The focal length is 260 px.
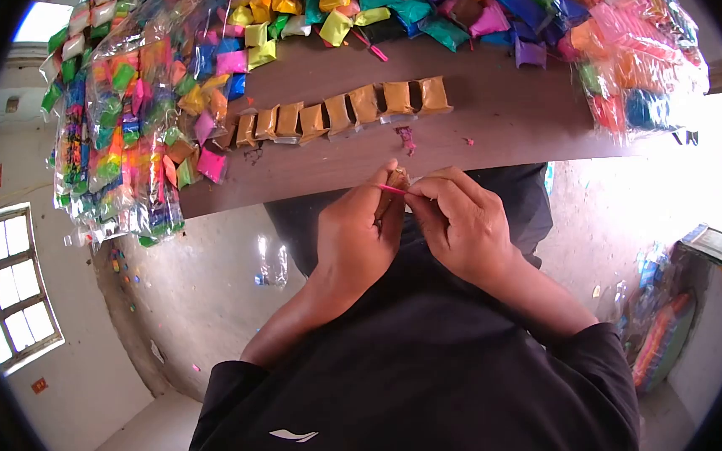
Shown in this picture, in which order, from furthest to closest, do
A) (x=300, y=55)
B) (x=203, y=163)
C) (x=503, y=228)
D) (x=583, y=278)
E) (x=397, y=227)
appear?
1. (x=583, y=278)
2. (x=203, y=163)
3. (x=300, y=55)
4. (x=397, y=227)
5. (x=503, y=228)

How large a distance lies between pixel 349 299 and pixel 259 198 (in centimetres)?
26.8

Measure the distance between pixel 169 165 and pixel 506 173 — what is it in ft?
2.18

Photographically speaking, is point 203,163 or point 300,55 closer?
point 300,55

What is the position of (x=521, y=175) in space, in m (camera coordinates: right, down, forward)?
(0.291, -0.088, 0.396)

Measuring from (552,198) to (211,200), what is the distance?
48.10 inches

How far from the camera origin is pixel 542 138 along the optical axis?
1.050 ft

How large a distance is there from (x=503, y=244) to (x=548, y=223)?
0.914 ft

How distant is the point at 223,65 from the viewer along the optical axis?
35.6 cm

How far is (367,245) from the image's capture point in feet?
0.79

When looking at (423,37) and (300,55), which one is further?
(300,55)

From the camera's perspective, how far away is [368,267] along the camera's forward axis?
24.9 cm

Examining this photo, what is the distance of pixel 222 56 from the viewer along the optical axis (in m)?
0.35

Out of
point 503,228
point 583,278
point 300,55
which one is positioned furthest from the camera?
point 583,278

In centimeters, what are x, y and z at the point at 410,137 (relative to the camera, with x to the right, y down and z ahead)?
(7.2, -12.8, 35.8)

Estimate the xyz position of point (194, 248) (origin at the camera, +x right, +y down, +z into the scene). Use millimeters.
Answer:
(-1024, 147, 1346)

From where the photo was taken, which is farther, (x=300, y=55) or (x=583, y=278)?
(x=583, y=278)

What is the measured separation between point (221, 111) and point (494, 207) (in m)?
0.49

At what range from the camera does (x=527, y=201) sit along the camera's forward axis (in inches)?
15.12

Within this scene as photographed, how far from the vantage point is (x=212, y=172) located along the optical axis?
0.43 m

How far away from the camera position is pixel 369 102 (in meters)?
0.34

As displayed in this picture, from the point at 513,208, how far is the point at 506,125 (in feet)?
0.47

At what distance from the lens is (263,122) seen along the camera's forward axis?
37.7 cm
